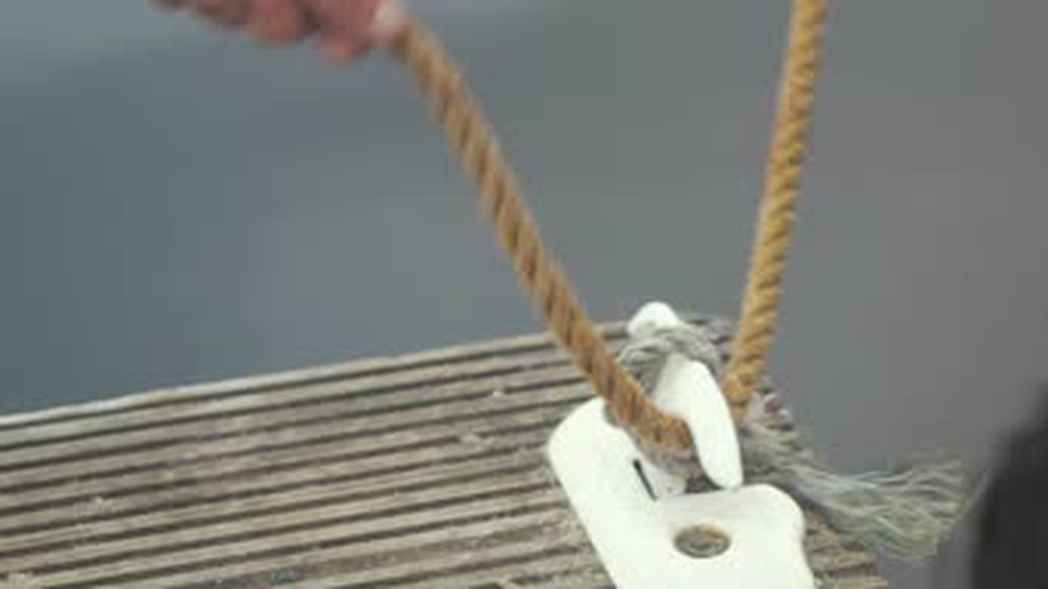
From this vantage point, how far off is the thick braided rope at <528, 238>? No need to be exact.
Answer: 1.4 m.
From this vantage point, how far off is the frayed rope end at <815, 485>? No need to be exact.
Answer: 1.6 m.
From this vantage point, how far off is the point at <399, 584>? No need to be exact.
Answer: 1.5 m.
From this vantage point, how far off is the point at <476, 442>? No need to be exact.
Answer: 1.6 m.
From this vantage point, how far off is the point at <300, 587>? No need to be exact.
Answer: 1.5 m.
From this vantage point, how far off is the point at <722, 525>? No need to be exact.
Answer: 1.5 m.
